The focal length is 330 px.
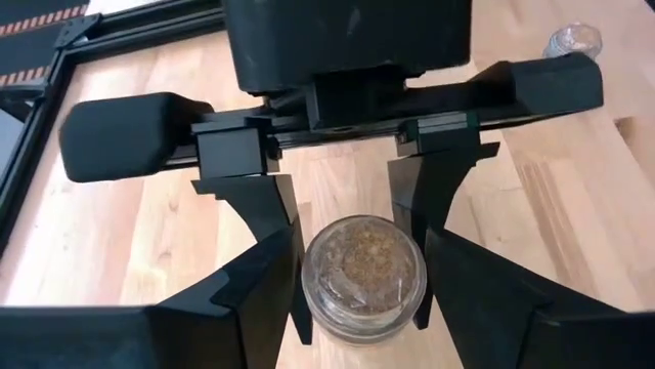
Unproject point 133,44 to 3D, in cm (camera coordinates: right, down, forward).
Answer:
(-28.5, -20.8, 47.5)

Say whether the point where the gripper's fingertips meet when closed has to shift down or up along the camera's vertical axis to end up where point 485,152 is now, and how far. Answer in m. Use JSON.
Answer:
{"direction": "up", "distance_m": 0.031}

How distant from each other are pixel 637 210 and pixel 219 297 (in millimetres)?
329

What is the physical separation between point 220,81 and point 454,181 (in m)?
0.374

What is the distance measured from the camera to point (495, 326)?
6.9 cm

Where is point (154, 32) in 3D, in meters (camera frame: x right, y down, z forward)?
(-0.248, -0.219, 0.462)

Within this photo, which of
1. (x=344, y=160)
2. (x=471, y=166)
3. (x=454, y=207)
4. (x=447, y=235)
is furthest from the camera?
(x=344, y=160)

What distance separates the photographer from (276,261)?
7.9cm

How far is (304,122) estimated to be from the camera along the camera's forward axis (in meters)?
0.122

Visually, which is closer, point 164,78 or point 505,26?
point 505,26

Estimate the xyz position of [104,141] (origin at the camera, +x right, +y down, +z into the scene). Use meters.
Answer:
(-0.070, -0.014, 0.102)

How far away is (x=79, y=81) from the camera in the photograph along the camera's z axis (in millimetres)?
474

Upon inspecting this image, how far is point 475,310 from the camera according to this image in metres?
0.077

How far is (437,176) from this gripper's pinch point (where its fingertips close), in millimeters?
38

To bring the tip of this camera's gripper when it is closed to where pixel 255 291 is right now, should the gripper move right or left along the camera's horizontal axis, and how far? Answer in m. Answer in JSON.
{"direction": "left", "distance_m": 0.025}

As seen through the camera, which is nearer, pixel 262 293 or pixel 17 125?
pixel 262 293

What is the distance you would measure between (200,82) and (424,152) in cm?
38.4

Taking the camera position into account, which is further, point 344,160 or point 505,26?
point 505,26

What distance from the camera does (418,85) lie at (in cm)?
35.3

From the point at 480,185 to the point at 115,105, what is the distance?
0.277 meters

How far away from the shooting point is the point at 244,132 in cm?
11.5

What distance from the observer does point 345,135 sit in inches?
5.21

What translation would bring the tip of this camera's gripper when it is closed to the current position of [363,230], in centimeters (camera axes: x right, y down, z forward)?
(0.1, -0.5, 0.0)

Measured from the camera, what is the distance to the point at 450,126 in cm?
12.3

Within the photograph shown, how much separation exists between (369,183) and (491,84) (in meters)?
0.199

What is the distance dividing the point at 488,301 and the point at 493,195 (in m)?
0.241

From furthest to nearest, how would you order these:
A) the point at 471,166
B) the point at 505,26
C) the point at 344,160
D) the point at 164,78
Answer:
the point at 164,78 → the point at 505,26 → the point at 344,160 → the point at 471,166
